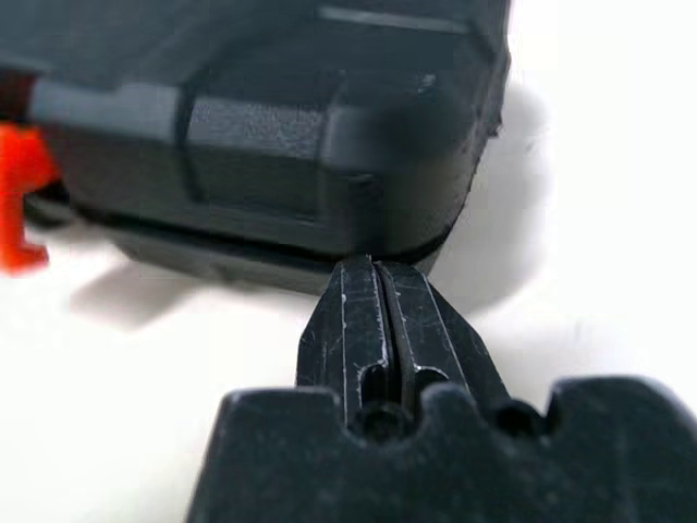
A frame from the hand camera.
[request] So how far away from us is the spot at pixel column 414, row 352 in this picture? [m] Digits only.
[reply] 0.065
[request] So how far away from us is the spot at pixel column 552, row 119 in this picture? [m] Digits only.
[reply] 0.170
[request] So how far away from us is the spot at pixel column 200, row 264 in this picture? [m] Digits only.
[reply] 0.133
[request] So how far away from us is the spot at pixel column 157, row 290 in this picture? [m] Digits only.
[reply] 0.135
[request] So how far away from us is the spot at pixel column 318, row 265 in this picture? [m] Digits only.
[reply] 0.115
